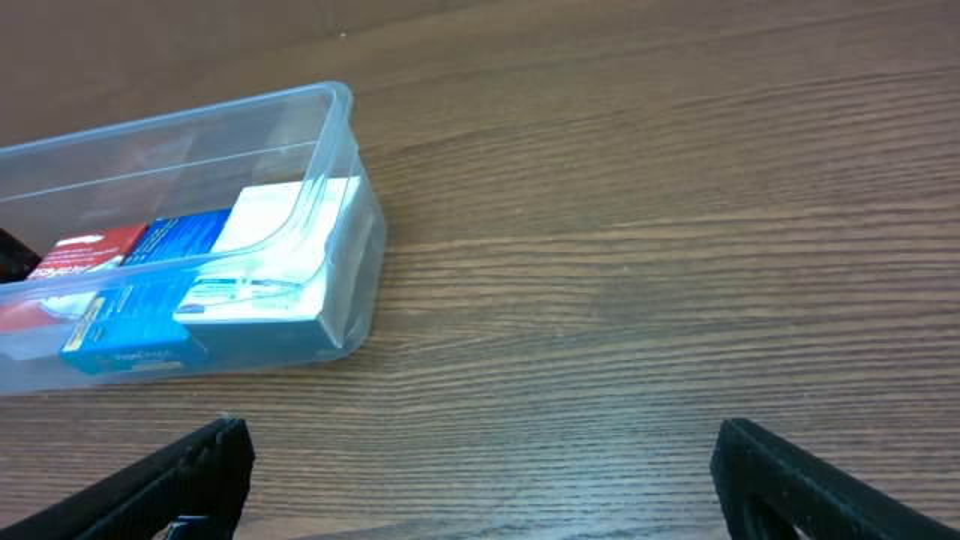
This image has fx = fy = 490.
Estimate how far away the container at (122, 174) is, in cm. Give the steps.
Actual span ≈ 15.1 cm
Edge pixels: (171, 115), (200, 373)
Span in pixels = √((200 - 171)² + (373 - 115)²) = 260 px
Depth = focal length × actual span / span in pixels = 490 × 15.1 / 260 = 28.5 cm
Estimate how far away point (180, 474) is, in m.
0.076
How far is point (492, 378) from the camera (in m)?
0.241
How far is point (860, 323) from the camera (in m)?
0.220
